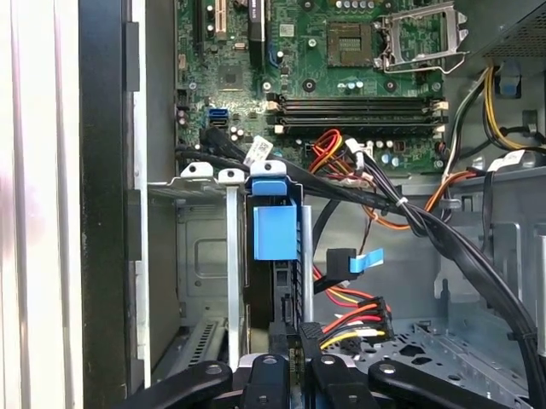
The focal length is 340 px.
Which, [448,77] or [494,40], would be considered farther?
[448,77]

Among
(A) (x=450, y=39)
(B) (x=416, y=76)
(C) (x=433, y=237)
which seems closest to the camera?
(C) (x=433, y=237)

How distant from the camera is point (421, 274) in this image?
0.325 meters

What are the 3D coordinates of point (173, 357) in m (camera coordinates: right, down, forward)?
(-0.067, 0.103, 0.231)

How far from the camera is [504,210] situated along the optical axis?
234 mm

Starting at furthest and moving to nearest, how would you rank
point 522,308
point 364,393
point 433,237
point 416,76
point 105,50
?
1. point 416,76
2. point 433,237
3. point 522,308
4. point 105,50
5. point 364,393

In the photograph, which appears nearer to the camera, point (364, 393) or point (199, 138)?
point (364, 393)

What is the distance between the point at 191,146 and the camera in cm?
29.9

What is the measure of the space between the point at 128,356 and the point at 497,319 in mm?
255

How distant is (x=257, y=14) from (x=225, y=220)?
17.0 centimetres

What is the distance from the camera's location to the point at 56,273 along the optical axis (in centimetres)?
31.6

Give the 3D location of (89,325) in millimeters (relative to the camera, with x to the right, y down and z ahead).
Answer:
(-77, 50, 143)

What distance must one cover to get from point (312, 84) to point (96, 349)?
262mm

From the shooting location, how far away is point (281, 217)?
16.4 centimetres

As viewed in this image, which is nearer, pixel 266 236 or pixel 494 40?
pixel 266 236

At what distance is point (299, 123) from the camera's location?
296mm

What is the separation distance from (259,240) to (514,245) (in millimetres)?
182

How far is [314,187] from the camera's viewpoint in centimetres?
24.1

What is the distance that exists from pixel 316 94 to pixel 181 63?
0.409 ft

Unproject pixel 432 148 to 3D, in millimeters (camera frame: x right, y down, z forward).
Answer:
(149, -55, 310)

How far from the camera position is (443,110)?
298 mm

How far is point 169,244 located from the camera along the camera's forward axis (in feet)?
0.924

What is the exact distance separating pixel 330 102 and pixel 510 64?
0.163 metres
